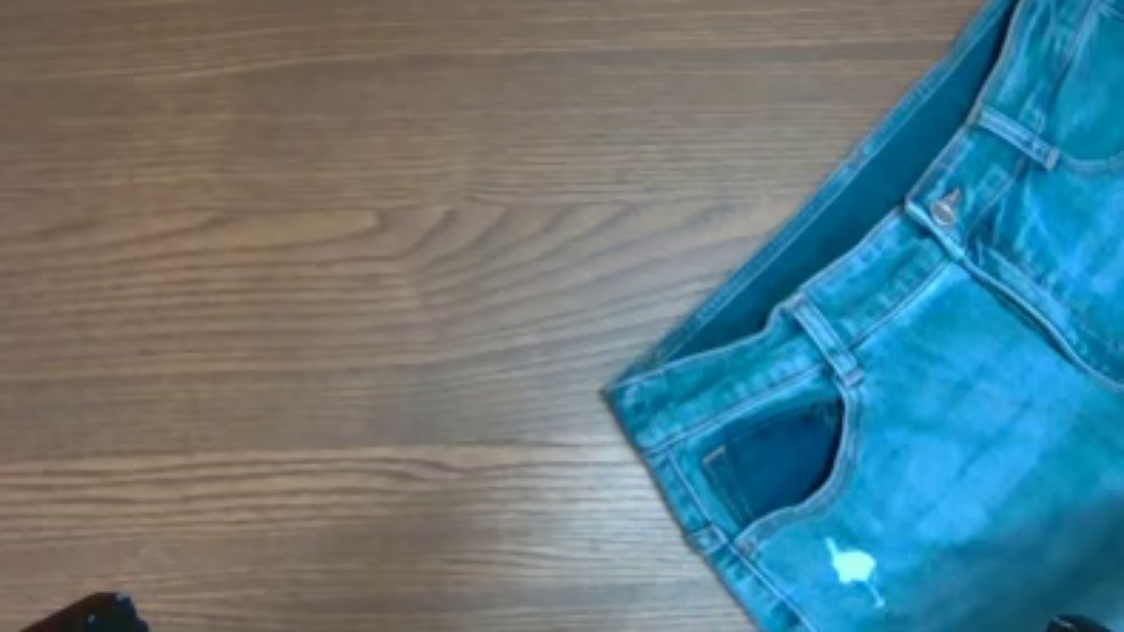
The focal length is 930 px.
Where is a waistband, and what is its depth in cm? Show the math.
Location: (692, 380)
Endpoints: (845, 163), (945, 264)
Size in the image = sqrt((945 - 845)^2 + (264 - 163)^2) = 142 px
True size ≈ 7.5 cm
Distance = focal length * true size / size in the image = 930 * 7.5 / 142 = 49.1 cm
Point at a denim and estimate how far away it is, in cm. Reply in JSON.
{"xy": [1085, 380], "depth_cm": 45.5}
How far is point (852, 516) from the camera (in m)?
0.443
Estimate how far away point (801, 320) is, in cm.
45.5
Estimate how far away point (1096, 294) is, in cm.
47.7
